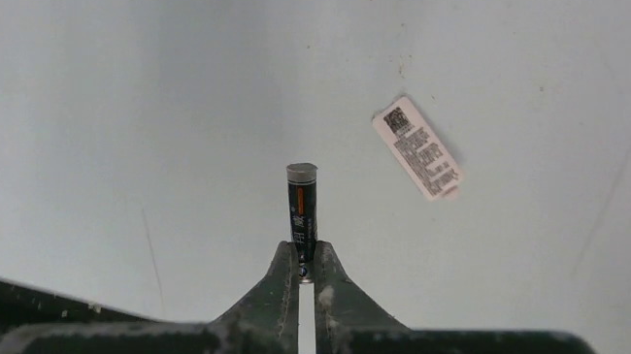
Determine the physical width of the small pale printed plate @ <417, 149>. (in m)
Roughly 0.024 metres.
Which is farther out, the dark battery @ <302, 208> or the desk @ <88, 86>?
The desk is further away.
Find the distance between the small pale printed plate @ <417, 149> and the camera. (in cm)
Roughly 22.9 centimetres.
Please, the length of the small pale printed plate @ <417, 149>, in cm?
Maybe 6.0 centimetres.
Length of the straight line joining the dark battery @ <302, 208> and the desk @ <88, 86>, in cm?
The distance is about 18.1 centimetres.
